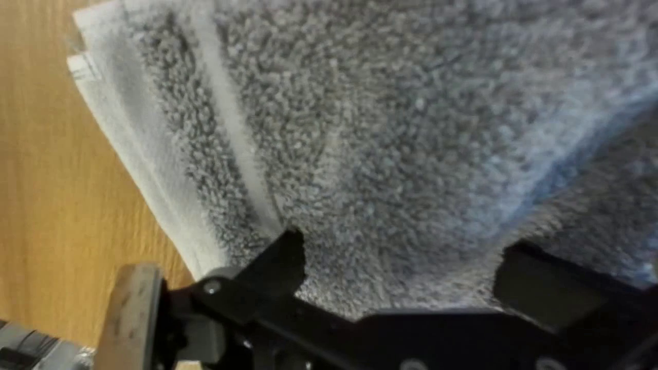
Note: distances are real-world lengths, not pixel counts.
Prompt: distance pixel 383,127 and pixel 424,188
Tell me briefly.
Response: Approximately 23 mm.

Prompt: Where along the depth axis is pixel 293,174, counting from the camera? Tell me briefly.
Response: 125 mm.

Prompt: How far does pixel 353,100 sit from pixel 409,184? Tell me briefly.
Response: It comes to 30 mm.

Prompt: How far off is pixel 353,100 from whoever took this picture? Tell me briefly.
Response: Its depth is about 107 mm.

